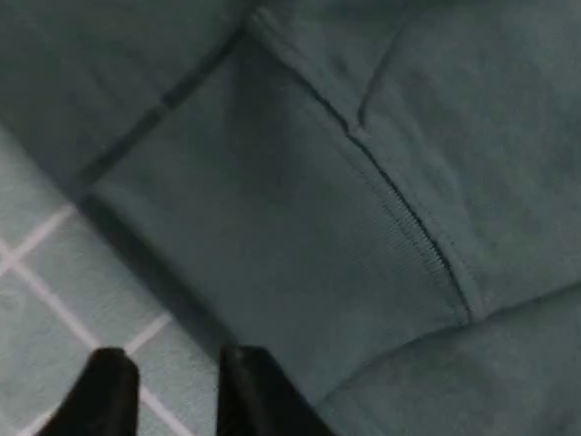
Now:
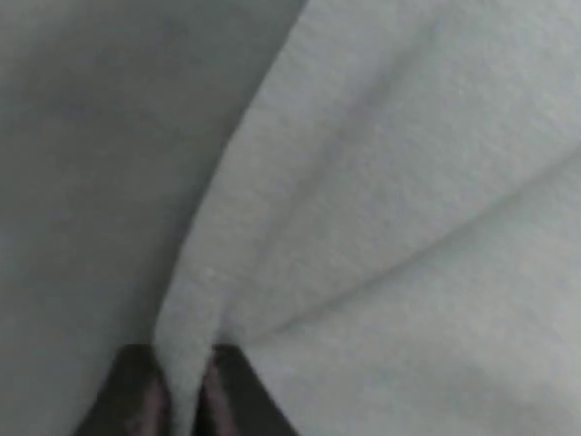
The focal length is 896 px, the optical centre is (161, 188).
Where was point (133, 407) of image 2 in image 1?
on the gripper
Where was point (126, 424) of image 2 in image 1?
on the gripper
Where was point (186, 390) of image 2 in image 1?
on the gripper
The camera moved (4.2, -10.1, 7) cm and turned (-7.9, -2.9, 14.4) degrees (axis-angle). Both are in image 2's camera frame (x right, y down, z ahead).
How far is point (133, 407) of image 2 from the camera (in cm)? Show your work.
Same point in image 1: it moves with the camera, so can't triangulate
Depth ≈ 9.6 cm
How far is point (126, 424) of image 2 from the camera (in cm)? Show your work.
Same point in image 1: it moves with the camera, so can't triangulate
Depth ≈ 9.3 cm
